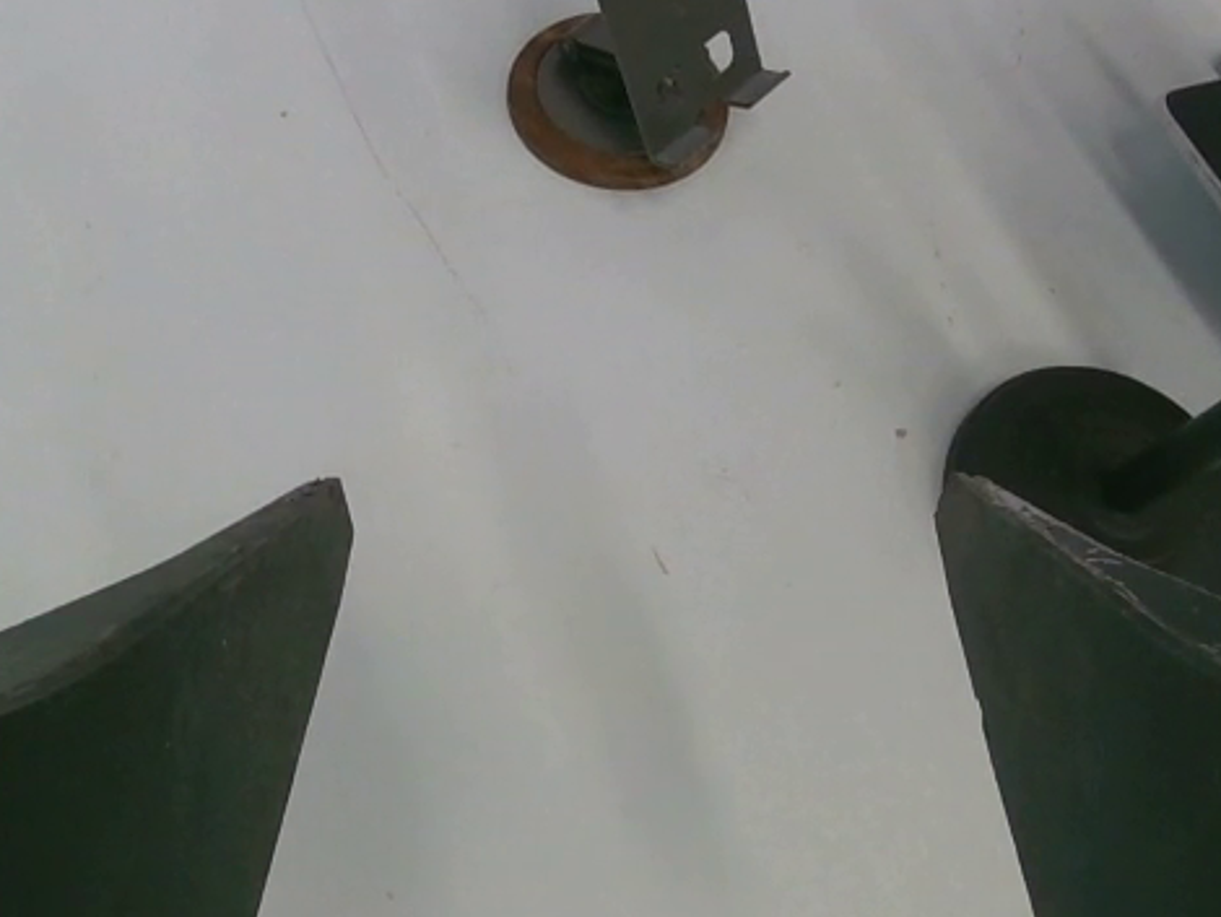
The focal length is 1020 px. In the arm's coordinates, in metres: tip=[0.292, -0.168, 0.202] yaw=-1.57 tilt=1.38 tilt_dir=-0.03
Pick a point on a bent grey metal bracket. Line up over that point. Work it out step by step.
Bent grey metal bracket: at (666, 35)
Going straight down, the gripper lands at: (570, 702)
Offset right in the picture ≈ 0.024 m
Offset up in the picture ≈ 0.222 m
Picture right, in the arm's axes = (cos(yaw), sin(yaw)) = (cos(-1.57), sin(-1.57)) = (0.001, -1.000)
Picture up, in the arm's axes = (-sin(yaw), cos(yaw)) = (1.000, 0.001)
Move = offset right · picture right + offset up · picture up = 0.024 · (0.001, -1.000) + 0.222 · (1.000, 0.001) = (0.222, -0.024) m
New position = tip + move = (0.292, -0.168) + (0.222, -0.024) = (0.514, -0.192) m
Distance to move = √(0.222² + (-0.024)²) = 0.223 m
Lined up before moving (within 0.02 m)? 0.223 ≥ 0.02, so no
